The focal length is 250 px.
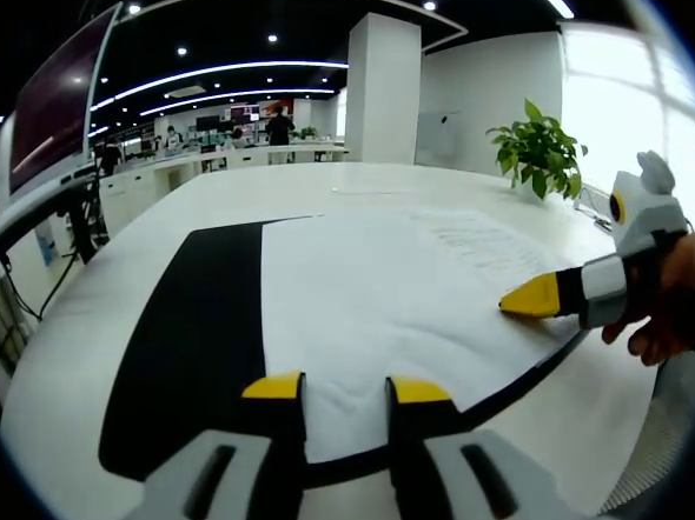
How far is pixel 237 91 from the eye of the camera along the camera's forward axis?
4953mm

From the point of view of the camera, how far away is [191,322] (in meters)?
0.15

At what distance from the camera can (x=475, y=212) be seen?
41.2cm

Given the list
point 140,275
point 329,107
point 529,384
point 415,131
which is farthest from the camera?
point 329,107

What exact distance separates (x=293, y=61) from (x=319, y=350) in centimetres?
547.8

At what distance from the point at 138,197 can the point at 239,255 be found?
237.3 centimetres

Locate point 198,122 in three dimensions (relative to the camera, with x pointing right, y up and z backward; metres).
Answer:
(-3.241, 3.012, -4.080)

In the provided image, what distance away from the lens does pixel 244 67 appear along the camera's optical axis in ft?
11.96

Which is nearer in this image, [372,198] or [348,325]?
[348,325]

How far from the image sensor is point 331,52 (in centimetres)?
366.9

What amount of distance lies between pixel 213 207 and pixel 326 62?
5304mm

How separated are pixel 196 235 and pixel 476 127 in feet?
10.80

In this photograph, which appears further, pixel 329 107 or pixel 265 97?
pixel 329 107

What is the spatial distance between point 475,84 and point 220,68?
4437 mm

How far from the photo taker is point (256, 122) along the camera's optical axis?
4139 millimetres

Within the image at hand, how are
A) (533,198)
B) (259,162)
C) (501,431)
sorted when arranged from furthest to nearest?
1. (259,162)
2. (533,198)
3. (501,431)

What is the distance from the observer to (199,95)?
4509 millimetres

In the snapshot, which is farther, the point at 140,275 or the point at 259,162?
the point at 259,162

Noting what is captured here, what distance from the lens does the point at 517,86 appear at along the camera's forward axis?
1.75 metres

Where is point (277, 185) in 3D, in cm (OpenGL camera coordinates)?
(-17.0, 18.2, -56.6)

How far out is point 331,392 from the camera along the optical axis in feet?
0.37

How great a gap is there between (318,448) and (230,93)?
7.26m

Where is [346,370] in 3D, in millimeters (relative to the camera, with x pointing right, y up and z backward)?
(0, -60, -126)
